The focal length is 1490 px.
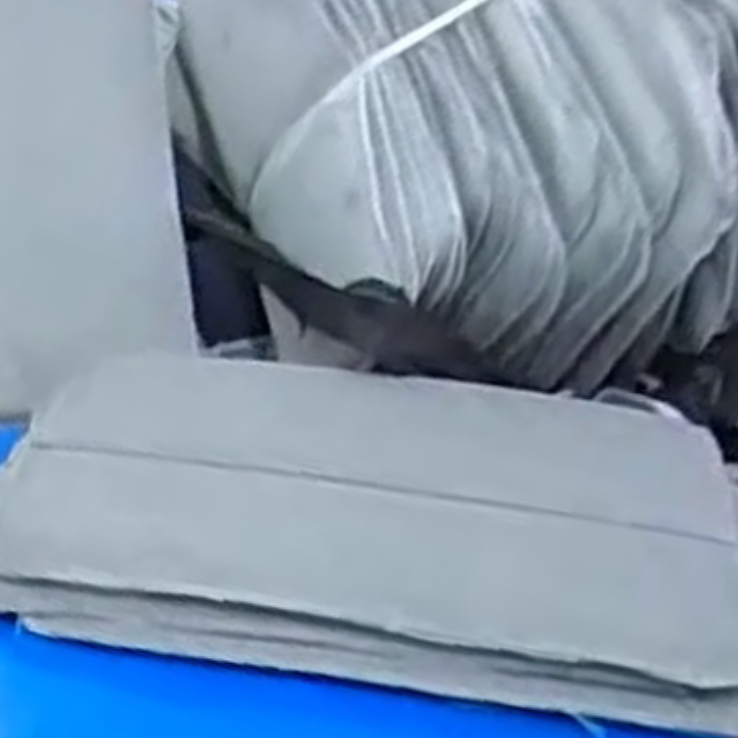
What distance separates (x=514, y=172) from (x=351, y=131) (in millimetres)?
106

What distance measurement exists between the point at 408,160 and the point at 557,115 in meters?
0.09

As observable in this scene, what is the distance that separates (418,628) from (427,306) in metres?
0.27

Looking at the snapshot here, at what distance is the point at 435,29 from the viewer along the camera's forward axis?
926 mm

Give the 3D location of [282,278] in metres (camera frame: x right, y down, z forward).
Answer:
(-0.054, -0.057, 0.935)

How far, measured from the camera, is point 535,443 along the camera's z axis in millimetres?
818

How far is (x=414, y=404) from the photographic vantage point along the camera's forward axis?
2.824 ft

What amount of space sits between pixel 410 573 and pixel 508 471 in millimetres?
113

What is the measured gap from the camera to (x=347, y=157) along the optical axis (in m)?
0.91

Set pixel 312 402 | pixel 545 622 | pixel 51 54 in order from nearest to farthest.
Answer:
pixel 545 622, pixel 312 402, pixel 51 54

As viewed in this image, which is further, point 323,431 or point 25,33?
point 25,33

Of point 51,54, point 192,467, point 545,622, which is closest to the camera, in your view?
point 545,622

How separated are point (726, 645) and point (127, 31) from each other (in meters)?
0.59

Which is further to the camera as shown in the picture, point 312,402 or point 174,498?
point 312,402

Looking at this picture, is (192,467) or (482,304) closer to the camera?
(192,467)

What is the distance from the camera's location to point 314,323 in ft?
2.98

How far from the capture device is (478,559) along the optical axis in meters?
0.70

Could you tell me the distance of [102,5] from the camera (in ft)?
3.35

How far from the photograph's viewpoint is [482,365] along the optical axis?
0.89 metres

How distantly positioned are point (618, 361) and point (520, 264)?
0.10m

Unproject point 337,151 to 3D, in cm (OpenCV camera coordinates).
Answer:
(-1.9, -13.5, 92.2)

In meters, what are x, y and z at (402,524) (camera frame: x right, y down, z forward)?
(0.015, 0.073, 0.717)

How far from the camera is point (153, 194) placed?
3.252ft
